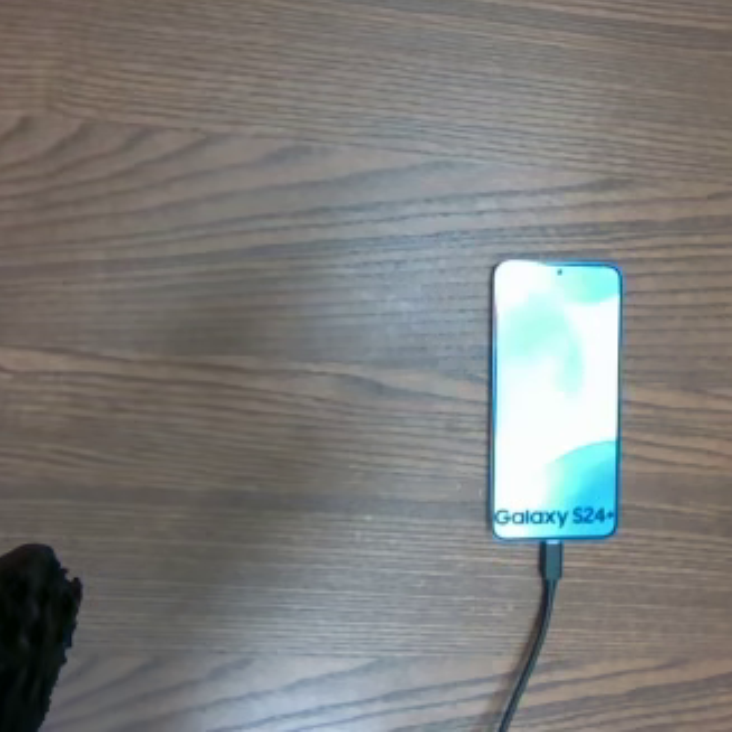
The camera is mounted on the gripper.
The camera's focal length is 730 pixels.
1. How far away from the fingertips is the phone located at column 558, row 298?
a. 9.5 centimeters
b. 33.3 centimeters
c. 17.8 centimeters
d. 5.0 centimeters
b. 33.3 centimeters
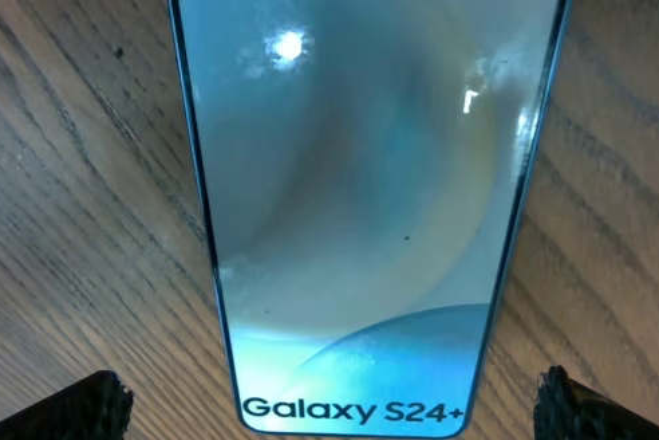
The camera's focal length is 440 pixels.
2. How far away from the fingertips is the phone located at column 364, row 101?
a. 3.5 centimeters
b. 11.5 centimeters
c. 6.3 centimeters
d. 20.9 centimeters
c. 6.3 centimeters
